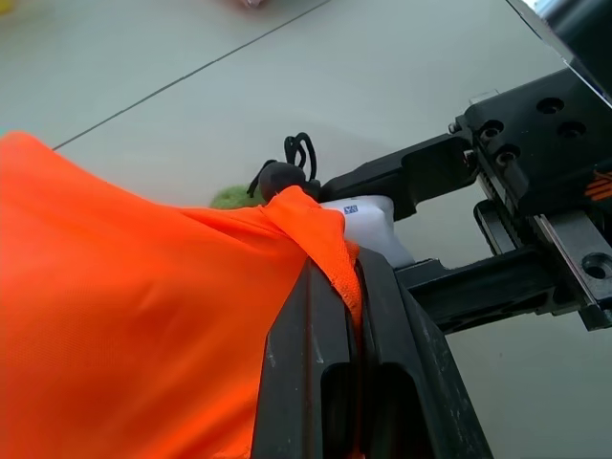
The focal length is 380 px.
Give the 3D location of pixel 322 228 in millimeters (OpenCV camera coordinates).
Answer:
(4, 0, 94)

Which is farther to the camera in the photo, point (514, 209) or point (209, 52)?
point (209, 52)

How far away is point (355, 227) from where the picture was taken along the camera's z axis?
4.40 inches

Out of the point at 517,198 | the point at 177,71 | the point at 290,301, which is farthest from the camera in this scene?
the point at 177,71

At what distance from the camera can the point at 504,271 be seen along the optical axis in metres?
0.097

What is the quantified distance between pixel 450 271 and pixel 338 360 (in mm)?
51

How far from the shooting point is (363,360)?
0.216 ft

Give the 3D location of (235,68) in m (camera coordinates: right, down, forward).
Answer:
(-0.052, -0.121, 0.281)

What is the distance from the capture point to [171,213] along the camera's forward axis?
120mm

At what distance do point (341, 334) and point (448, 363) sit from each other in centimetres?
1.8

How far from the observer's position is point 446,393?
58 millimetres

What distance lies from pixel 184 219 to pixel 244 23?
27.3 cm

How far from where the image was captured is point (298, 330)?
0.067 metres

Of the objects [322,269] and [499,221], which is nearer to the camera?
[322,269]

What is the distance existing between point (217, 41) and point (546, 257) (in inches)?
11.67

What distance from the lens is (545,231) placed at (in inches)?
3.68

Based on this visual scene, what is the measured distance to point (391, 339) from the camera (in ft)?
0.209

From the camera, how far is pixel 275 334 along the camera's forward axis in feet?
0.218

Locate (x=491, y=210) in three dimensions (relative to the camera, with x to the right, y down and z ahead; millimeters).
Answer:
(60, -6, 120)

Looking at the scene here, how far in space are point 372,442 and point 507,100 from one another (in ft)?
0.324

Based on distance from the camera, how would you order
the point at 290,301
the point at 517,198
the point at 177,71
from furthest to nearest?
1. the point at 177,71
2. the point at 517,198
3. the point at 290,301

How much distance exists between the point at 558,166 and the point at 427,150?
0.138 feet
